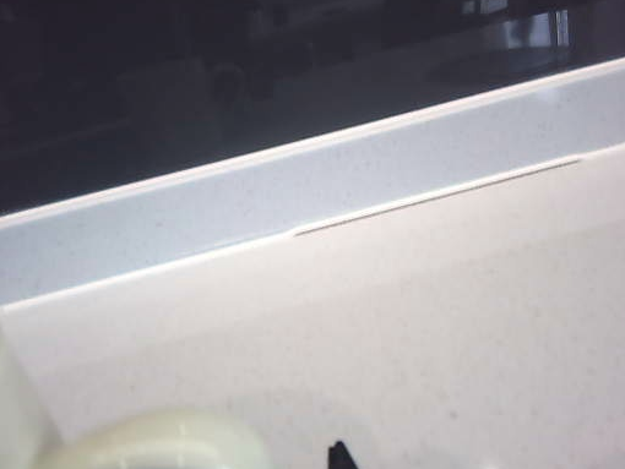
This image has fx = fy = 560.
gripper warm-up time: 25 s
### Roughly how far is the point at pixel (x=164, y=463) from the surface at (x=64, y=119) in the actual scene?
31 cm

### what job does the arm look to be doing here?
The task isn't clear, as the view only shows a speckled pale surface near a dark glossy panel.

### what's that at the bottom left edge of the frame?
a pale, rounded, glossy object

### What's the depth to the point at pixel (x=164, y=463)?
8 cm

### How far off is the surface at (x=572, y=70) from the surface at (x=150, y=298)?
31 cm

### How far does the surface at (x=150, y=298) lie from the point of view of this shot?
33 cm

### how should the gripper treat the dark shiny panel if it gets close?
avoid bumping or scratching it

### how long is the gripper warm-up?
25 s

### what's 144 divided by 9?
16

